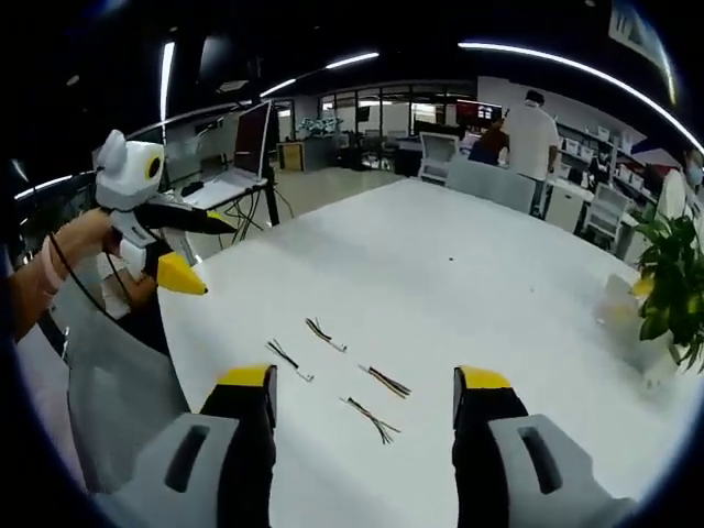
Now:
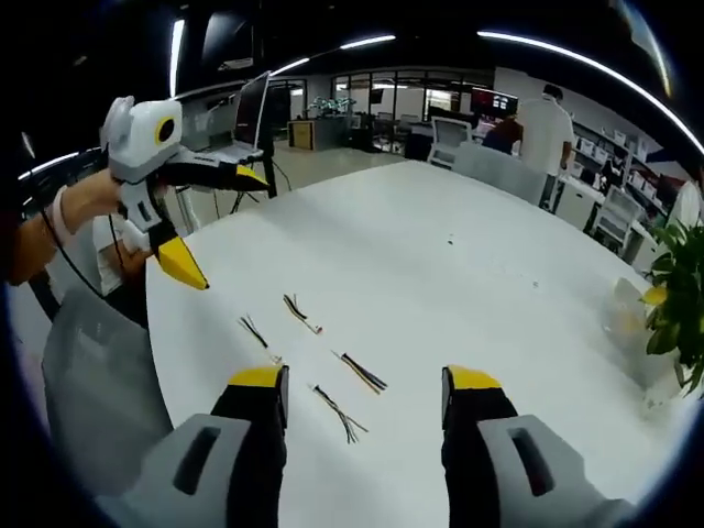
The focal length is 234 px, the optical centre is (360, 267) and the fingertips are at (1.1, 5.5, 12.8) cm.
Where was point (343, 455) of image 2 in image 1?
[379, 456]
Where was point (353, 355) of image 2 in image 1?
[378, 367]
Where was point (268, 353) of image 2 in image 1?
[300, 373]
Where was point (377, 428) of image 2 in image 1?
[408, 430]
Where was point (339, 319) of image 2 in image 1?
[360, 337]
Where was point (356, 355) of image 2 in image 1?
[380, 366]
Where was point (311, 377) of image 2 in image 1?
[343, 390]
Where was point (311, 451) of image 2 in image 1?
[348, 455]
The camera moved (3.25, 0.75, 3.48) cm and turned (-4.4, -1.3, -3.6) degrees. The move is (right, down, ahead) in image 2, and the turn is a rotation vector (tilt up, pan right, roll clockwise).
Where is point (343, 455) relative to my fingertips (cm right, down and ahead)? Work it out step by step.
In image 1: (379, 456)
Lens distortion: too large to triangulate
Estimated depth: about 18.1 cm
Right of the camera: about -1.7 cm
Down from the camera: about 19.4 cm
From the fingertips = (right, down, depth) - fingertips = (-1.7, 19.4, 18.1) - (1.1, 5.5, 12.8) = (-2.8, 13.9, 5.3) cm
Would the fingertips close on that exact spot? no
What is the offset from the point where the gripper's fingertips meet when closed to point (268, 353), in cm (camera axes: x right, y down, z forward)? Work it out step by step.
In image 1: (300, 373)
Lens distortion: small
With the camera's turn undone = (300, 373) rotated by (4.4, 1.3, 3.6) degrees = (302, 348)
Disparity in x = 302 - 268 = 34 px
Pixels from centre = 302 - 360 = -58 px
Depth = (focal length * move right - pixels from centre * move ahead) / disparity = (234 * 3.25 - (-58) * 3.48) / 34 = (760.5 - (-201.84)) / 34 = 962.34 / 34 = 28.3 cm
Right of the camera: about -12.3 cm
Down from the camera: about 11.7 cm
From the fingertips = (right, down, depth) - fingertips = (-12.3, 11.7, 28.3) - (1.1, 5.5, 12.8) = (-13.4, 6.2, 15.5) cm
Would the fingertips close on that exact spot? no
